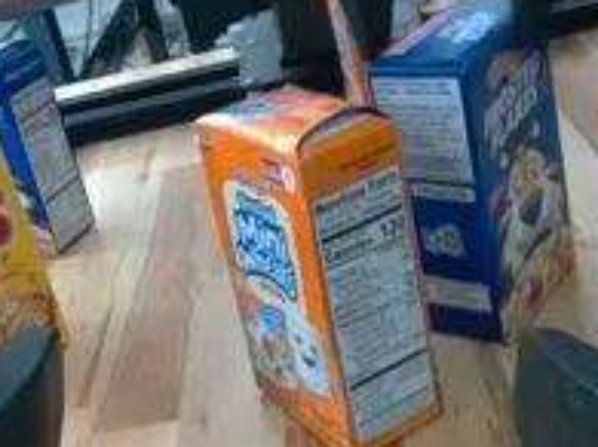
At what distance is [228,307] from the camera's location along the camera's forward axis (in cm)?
49.1

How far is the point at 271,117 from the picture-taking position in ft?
1.126

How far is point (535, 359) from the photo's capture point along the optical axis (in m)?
0.106

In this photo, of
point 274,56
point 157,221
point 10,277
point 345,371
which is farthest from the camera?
point 274,56

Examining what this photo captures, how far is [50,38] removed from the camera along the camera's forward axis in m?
1.774

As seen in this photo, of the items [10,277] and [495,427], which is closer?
[495,427]

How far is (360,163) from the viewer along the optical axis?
1.072 ft

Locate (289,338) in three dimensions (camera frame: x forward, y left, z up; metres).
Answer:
(0.369, 0.004, -0.042)

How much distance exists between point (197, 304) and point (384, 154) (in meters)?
0.195

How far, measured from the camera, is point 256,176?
0.342 metres

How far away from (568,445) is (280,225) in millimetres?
246

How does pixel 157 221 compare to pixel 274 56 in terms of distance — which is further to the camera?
pixel 274 56

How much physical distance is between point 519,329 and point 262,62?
397 mm

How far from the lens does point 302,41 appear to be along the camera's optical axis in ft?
2.446

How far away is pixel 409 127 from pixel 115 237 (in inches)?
10.46

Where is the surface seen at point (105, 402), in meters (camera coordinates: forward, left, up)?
(0.437, 0.087, -0.079)

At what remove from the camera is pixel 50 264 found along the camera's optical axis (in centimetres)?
58.2

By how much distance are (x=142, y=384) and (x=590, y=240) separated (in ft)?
0.710

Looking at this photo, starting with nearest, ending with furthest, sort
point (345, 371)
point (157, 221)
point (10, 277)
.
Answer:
point (345, 371) < point (10, 277) < point (157, 221)

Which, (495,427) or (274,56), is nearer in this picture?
(495,427)

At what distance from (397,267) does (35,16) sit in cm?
159.3

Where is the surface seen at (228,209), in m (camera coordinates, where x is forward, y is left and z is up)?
(0.373, 0.027, 0.005)

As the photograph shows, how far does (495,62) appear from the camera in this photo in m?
0.378
